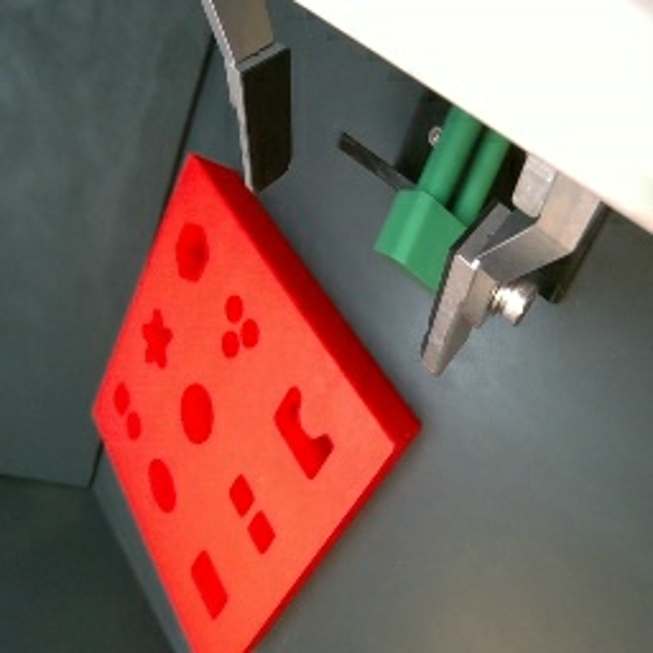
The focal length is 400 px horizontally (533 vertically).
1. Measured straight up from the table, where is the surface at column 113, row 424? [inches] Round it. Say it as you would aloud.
two inches
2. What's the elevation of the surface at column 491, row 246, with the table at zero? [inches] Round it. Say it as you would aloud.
six inches
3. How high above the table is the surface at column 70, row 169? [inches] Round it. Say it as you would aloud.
three inches
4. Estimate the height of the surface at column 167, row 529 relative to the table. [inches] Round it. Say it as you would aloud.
two inches
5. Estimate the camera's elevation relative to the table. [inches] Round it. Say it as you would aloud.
ten inches
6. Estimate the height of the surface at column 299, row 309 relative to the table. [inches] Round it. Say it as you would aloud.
two inches
